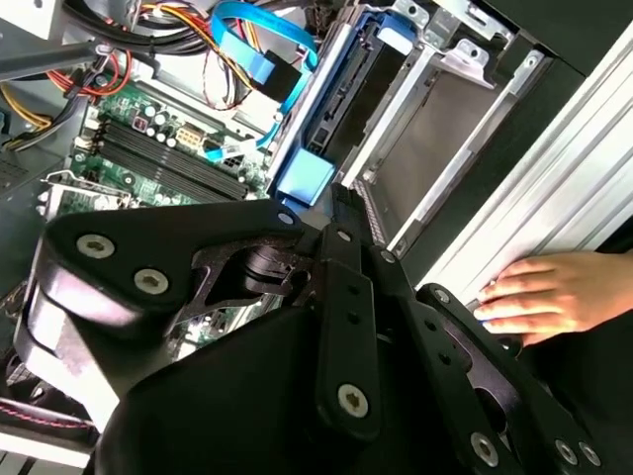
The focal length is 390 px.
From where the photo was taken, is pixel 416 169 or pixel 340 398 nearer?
pixel 340 398

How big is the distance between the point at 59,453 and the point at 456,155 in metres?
0.355

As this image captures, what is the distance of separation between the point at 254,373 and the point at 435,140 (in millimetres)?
248

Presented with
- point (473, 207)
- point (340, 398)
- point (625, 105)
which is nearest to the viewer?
point (340, 398)

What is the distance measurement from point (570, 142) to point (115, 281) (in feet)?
1.384

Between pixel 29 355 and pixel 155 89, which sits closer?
pixel 29 355

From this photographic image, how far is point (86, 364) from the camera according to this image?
6.7cm

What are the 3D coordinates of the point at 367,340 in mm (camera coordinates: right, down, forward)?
(11, 21, 79)

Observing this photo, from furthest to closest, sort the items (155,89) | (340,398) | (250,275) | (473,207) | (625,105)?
(625,105) > (155,89) > (473,207) > (250,275) > (340,398)

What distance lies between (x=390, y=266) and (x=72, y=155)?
334 mm

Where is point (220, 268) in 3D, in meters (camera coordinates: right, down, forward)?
(-0.024, 0.008, 0.100)

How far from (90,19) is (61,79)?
6.9cm

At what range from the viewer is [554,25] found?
16.5 cm

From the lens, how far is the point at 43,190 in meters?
0.333

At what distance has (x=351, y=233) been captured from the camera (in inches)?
4.97

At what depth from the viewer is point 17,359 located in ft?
1.069

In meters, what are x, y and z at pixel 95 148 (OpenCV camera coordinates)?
(-0.187, -0.074, 0.331)

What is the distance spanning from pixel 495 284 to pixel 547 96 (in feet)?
0.970

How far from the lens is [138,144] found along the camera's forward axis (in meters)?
0.335

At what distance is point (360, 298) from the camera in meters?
0.092

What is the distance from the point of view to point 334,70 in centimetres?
19.5

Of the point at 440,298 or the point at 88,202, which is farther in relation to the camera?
the point at 88,202

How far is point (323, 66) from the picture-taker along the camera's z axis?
19.6 cm
